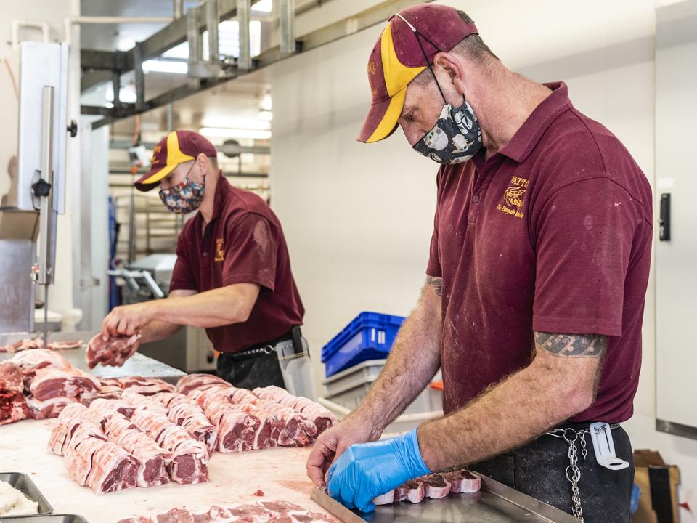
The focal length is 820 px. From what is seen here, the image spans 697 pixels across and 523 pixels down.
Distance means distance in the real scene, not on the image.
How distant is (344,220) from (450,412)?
4.61 m

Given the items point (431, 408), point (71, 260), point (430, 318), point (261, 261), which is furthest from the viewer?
point (71, 260)

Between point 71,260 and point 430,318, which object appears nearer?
point 430,318

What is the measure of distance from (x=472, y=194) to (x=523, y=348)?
0.45 metres

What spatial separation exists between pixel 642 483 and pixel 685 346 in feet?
2.22

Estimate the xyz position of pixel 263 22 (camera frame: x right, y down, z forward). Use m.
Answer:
(-0.64, -1.81, 6.22)

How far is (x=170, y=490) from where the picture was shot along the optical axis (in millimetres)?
2108

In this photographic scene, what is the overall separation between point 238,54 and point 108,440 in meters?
4.24

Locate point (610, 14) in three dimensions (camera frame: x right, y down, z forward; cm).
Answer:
(133, -125, 426)

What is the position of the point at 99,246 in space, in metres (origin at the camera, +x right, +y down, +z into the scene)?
(-3.84, -0.23, 12.55)

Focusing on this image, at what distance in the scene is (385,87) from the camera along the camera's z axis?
223 cm

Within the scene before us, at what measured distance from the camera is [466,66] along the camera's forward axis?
2.16 m

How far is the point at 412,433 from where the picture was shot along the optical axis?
2.05 m

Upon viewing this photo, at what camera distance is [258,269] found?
3.69m

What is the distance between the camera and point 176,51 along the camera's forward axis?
1093cm

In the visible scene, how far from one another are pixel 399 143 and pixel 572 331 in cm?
426

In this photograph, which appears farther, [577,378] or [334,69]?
[334,69]

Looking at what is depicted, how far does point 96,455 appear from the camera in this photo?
214 centimetres

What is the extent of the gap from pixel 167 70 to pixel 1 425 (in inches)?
393

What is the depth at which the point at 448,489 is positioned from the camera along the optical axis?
208 cm

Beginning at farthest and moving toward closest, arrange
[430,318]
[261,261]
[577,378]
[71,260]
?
[71,260] → [261,261] → [430,318] → [577,378]

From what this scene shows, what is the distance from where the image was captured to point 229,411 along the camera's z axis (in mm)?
2621

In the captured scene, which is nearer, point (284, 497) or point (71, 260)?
point (284, 497)
